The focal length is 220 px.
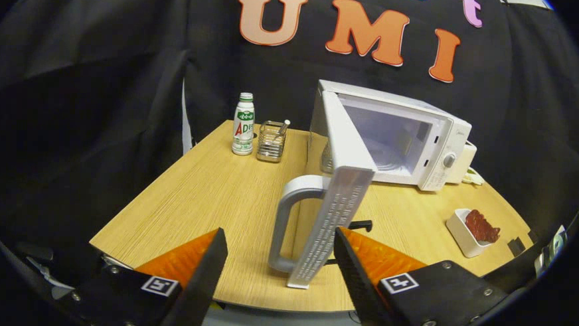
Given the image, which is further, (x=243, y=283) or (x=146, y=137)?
(x=146, y=137)

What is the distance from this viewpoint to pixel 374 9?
61.1 centimetres

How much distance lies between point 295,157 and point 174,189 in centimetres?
36.3

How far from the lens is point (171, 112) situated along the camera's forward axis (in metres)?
0.810

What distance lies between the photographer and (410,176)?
0.536m

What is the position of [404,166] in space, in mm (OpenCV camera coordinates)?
(323, 19, 555)

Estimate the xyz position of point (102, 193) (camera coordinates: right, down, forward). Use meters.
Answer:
(-0.654, 0.146, 0.551)

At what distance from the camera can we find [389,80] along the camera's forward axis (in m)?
0.774

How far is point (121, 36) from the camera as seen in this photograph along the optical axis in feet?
1.383

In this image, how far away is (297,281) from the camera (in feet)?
0.804

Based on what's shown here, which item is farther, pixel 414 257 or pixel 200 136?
pixel 200 136

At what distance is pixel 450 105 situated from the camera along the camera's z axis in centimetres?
78.7

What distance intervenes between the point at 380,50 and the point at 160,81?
0.897 meters

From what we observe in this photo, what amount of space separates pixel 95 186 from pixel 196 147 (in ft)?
1.375

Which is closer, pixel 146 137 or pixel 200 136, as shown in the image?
pixel 146 137

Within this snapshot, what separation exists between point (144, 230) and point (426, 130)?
2.171 feet

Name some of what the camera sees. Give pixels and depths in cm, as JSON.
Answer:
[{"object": "bottle", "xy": [243, 124], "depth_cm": 52.0}, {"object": "table", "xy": [192, 202], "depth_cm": 40.2}, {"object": "microwave", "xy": [417, 142], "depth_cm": 49.6}]

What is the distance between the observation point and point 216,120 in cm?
94.2
